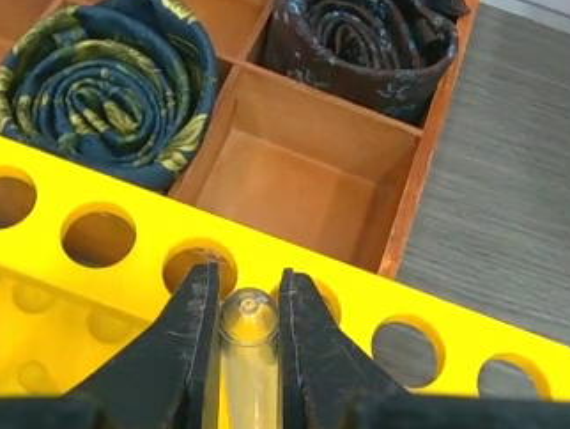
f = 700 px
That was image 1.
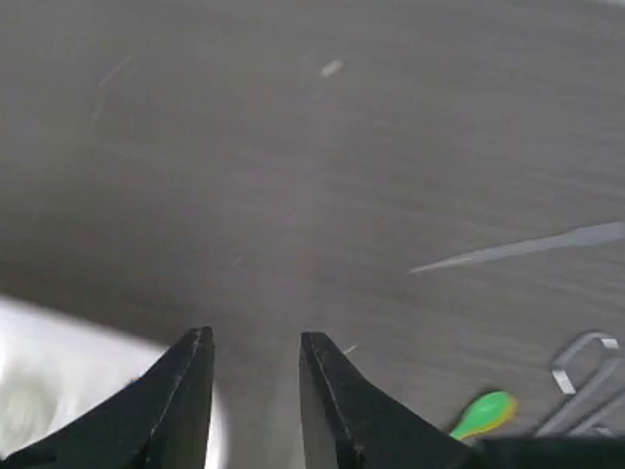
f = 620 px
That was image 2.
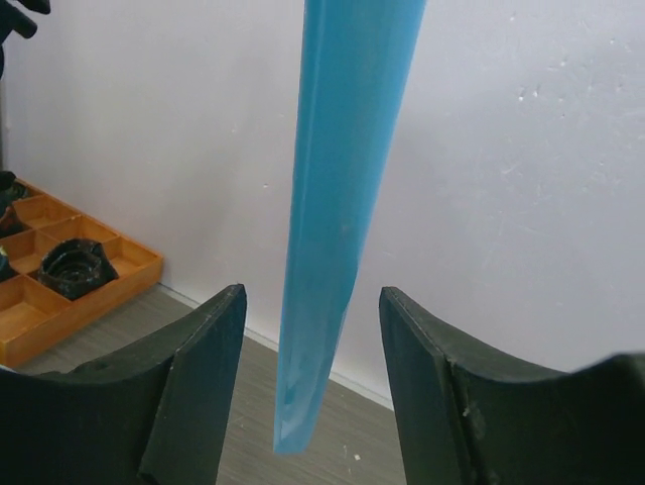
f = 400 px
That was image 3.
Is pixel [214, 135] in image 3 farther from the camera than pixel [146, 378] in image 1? yep
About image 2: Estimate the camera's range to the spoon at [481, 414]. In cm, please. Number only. 43.0
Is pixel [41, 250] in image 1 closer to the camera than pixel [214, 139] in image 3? yep
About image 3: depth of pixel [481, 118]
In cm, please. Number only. 45.9
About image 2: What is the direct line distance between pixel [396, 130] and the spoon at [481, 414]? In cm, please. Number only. 21.2
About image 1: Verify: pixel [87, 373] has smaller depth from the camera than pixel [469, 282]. yep
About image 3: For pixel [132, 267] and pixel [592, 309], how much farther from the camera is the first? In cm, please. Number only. 17.2
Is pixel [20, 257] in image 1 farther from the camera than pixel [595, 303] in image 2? nope
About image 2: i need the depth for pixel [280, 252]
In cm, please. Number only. 45.3
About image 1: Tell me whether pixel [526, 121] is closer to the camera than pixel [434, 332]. nope
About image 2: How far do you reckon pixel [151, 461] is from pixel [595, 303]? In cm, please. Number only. 44.3
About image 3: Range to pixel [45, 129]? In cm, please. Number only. 65.2
